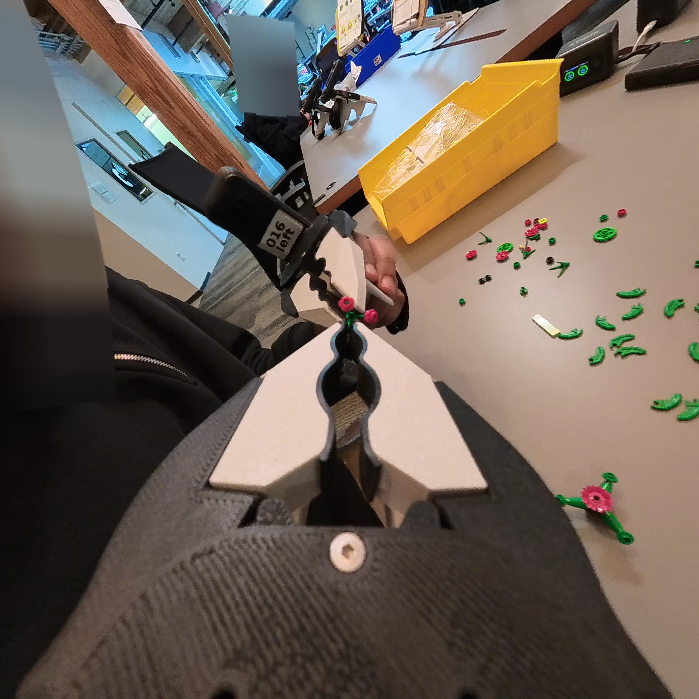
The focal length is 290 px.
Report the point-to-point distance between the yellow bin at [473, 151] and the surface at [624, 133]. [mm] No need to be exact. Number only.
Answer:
185
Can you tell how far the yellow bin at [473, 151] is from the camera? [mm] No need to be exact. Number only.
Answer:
434
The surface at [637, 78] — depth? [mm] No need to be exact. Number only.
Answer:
406
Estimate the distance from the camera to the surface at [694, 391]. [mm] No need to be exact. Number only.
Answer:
210
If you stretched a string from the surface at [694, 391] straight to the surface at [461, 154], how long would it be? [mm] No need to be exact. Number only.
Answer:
396
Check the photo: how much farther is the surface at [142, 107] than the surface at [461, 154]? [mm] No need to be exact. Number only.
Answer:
4484
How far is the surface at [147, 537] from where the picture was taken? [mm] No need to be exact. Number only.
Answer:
55
